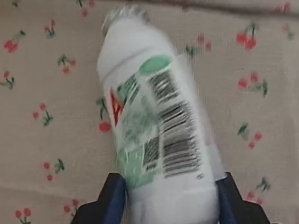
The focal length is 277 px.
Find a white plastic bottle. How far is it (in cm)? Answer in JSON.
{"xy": [159, 126], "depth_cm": 11.0}
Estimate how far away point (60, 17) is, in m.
0.163
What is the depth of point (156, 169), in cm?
10.6
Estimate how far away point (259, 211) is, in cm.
8.6
